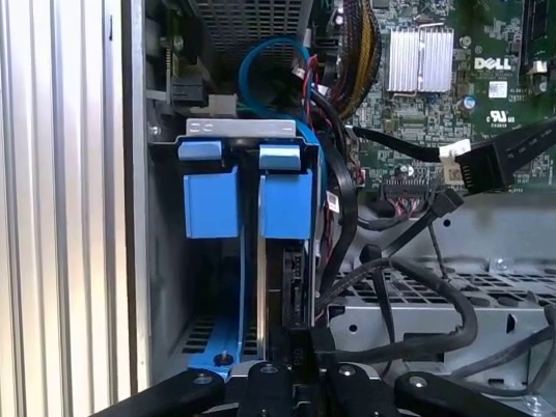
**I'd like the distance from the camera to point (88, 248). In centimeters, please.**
32

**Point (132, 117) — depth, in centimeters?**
15

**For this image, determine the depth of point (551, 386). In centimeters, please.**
21

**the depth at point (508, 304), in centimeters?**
24

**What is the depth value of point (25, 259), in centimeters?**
32

